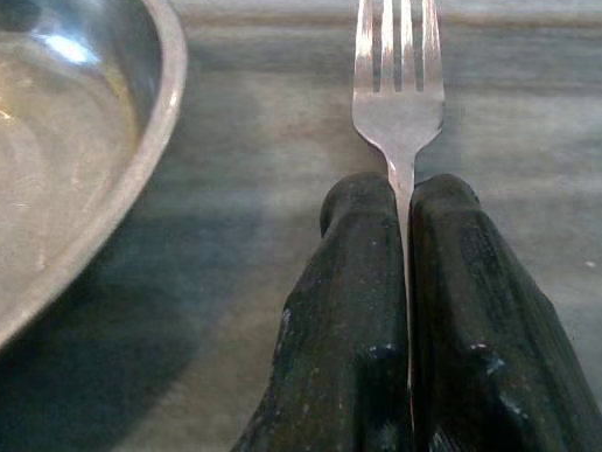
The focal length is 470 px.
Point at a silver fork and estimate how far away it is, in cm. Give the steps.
Position in the image: (399, 122)
Endpoints: (356, 129), (440, 129)
Size in pixels = 440 - 356 = 84 px
Actual size ≈ 2.1 cm
Depth = focal length * actual size / size in pixels = 470 * 2.1 / 84 = 11.8 cm
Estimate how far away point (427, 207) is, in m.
0.089
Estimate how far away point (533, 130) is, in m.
0.118
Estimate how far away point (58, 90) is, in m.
0.130
